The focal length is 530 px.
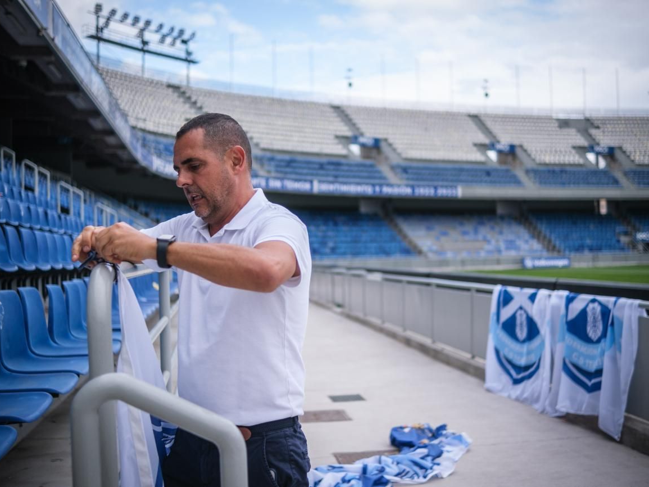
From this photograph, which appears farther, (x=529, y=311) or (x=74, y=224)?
(x=74, y=224)

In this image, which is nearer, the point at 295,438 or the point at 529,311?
the point at 295,438

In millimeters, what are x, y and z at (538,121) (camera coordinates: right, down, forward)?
(19985, -11381, 49559)

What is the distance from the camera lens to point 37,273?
661cm

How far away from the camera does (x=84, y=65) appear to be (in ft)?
39.3

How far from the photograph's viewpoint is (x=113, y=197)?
2879 centimetres

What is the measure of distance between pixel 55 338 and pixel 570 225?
43.5 metres

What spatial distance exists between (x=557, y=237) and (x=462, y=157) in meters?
9.79

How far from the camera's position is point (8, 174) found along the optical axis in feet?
35.2

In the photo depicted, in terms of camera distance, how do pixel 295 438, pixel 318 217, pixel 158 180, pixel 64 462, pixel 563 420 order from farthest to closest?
1. pixel 318 217
2. pixel 158 180
3. pixel 563 420
4. pixel 64 462
5. pixel 295 438

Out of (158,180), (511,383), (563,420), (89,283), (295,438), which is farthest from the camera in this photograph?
(158,180)

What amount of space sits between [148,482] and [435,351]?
7.13 metres

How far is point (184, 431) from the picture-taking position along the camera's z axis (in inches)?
67.1

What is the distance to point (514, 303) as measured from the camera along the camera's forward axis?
6.10 metres

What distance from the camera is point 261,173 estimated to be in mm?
33516

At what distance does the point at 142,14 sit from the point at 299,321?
4353 cm

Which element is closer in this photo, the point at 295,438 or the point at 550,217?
the point at 295,438

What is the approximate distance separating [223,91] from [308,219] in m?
13.0

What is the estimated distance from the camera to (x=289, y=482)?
5.28 ft

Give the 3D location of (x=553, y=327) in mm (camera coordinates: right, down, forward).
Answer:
(2333, 851, 5400)

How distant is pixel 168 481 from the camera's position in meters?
1.70

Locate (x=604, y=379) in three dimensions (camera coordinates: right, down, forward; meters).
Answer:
(2.43, 1.18, 4.59)

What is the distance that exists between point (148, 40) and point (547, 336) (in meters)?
42.2
